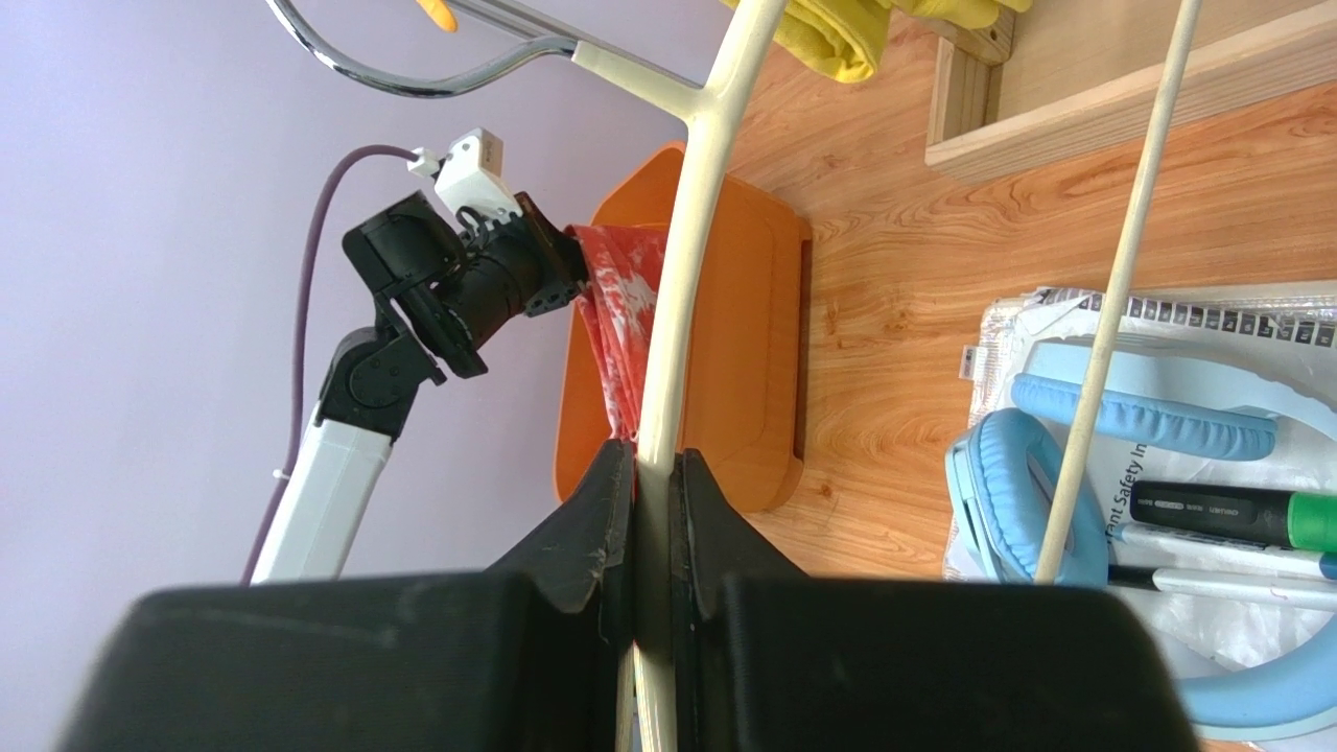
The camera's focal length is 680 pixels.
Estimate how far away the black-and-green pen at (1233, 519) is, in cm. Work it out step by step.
Actual size ~ 2.7 cm
Edge pixels: (1232, 539), (1236, 487)
Size in pixels = sqrt((1236 - 1232)**2 + (539 - 487)**2) = 52 px
Distance = focal length * actual size / size in pixels = 680 * 2.7 / 52 = 35.3 cm
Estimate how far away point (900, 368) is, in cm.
58.7
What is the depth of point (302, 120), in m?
0.812
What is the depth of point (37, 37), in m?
0.694
